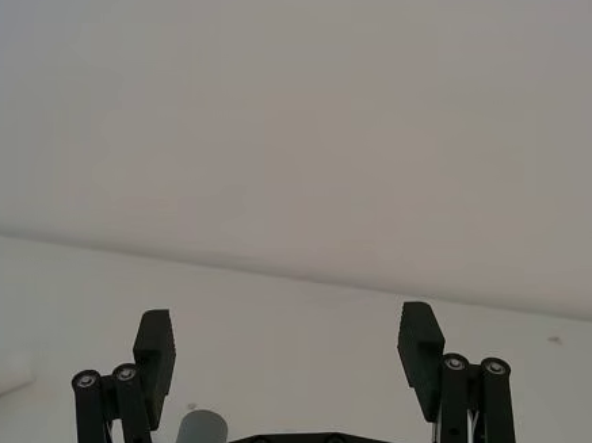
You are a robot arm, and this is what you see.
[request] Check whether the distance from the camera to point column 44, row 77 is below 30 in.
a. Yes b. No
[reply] a
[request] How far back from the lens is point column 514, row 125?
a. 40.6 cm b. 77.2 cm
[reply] a
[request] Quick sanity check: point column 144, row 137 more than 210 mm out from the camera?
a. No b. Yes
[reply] b
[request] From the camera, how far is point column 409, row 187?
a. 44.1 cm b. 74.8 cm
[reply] a
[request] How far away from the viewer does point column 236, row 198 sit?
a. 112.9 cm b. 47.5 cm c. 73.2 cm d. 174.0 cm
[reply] b
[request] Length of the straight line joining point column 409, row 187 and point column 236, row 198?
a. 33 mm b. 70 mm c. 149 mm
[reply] c
